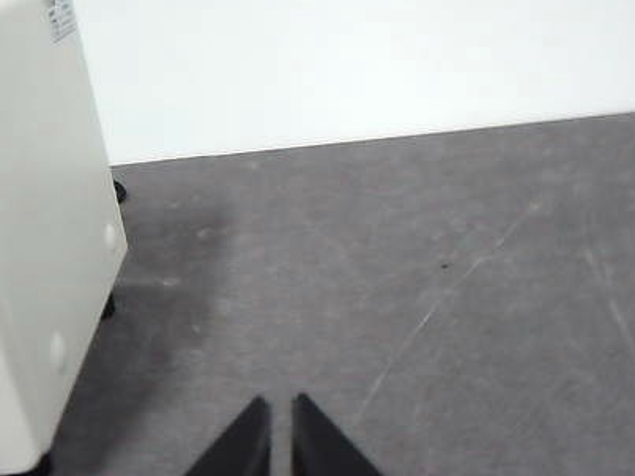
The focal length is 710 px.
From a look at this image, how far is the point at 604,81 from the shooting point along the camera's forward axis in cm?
72.5

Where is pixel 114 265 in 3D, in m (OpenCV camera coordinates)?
(-0.124, 0.017, 0.427)

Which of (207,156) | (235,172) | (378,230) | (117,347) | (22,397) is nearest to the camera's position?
(22,397)

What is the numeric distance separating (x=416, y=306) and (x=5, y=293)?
0.25 m

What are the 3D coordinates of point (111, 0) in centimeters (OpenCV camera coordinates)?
(-19.0, -21.9, 64.9)

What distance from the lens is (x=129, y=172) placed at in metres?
0.70

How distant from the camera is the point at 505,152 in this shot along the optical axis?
2.171 feet

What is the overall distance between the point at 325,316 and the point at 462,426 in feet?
0.40

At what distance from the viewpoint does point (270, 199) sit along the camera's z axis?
604mm

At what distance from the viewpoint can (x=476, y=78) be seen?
71.3 cm

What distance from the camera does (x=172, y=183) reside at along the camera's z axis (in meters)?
0.66

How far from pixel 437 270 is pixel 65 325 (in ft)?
0.81

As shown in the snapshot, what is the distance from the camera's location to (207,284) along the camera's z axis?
0.48 meters

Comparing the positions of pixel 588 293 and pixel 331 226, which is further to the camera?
pixel 331 226

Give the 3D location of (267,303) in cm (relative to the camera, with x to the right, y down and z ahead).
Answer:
(-3.2, 4.2, 45.0)

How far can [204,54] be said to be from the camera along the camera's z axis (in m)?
0.68

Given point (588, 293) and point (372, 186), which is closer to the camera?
point (588, 293)

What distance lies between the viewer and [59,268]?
32.6 cm

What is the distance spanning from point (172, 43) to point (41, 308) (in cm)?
43.0

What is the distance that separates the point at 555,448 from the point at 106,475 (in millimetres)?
200

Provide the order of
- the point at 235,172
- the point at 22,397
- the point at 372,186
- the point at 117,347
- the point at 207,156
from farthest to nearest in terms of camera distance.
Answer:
the point at 207,156
the point at 235,172
the point at 372,186
the point at 117,347
the point at 22,397

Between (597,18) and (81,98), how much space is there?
1.698ft

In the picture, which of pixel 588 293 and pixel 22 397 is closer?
pixel 22 397
